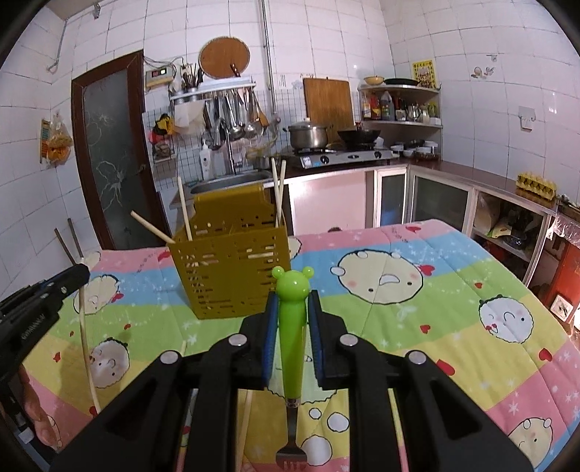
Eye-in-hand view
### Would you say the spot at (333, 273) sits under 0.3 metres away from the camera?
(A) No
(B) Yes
(A)

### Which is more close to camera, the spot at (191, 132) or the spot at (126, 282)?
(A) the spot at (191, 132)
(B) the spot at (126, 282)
(B)

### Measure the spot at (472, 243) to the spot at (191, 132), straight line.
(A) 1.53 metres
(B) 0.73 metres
(A)

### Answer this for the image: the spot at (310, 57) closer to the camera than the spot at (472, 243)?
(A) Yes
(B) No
(B)

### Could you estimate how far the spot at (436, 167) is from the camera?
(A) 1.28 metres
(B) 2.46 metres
(A)

